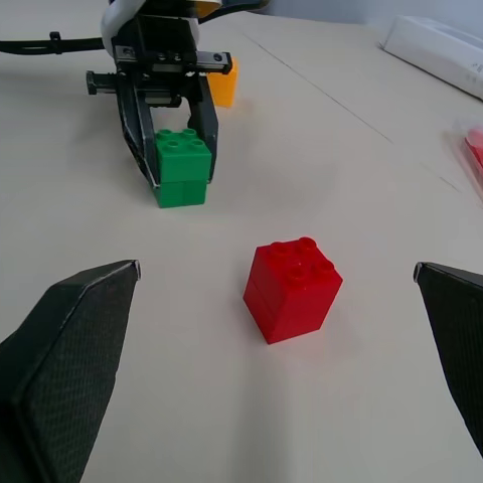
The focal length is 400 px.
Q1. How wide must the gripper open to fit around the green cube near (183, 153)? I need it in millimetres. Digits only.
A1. 30

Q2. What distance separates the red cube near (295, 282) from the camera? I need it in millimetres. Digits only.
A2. 172

